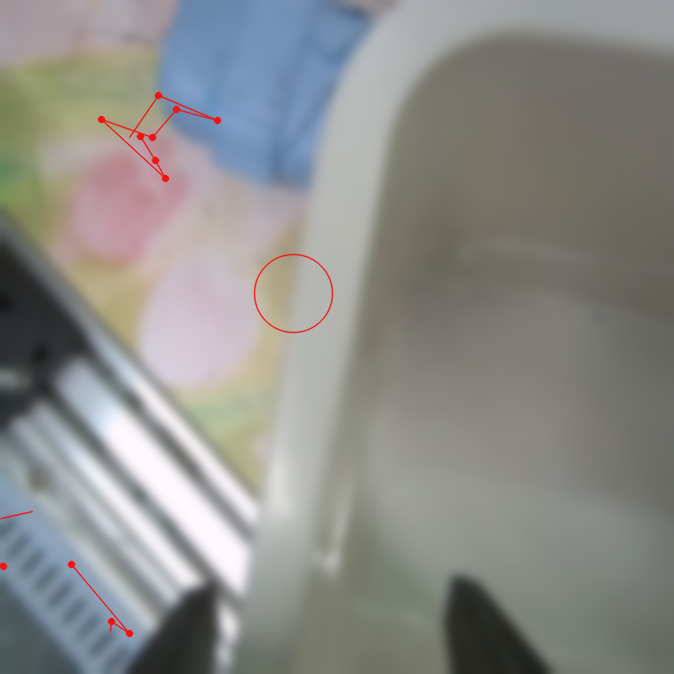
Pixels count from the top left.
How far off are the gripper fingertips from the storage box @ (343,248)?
around 2.8 inches

